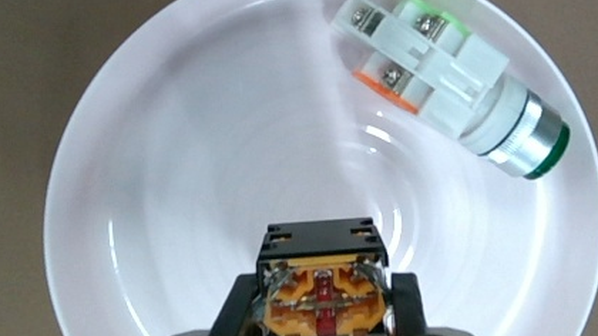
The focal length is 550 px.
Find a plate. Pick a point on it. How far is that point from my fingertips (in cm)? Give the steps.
Where the fingertips would meet: at (325, 302), depth ≈ 16.4 cm
Plate: at (227, 121), depth ≈ 18.8 cm
Forward = object depth - fingertip depth = 18.8 - 16.4 = 2.4 cm
Right of the fingertips ≈ -3.5 cm
Down from the fingertips ≈ -5.3 cm
Total distance = √(forward² + right² + down²) = √(2.4² + (-3.5)² + (-5.3)²) = 6.8 cm
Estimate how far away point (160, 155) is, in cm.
18.7
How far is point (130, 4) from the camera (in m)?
0.185
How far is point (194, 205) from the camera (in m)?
0.191
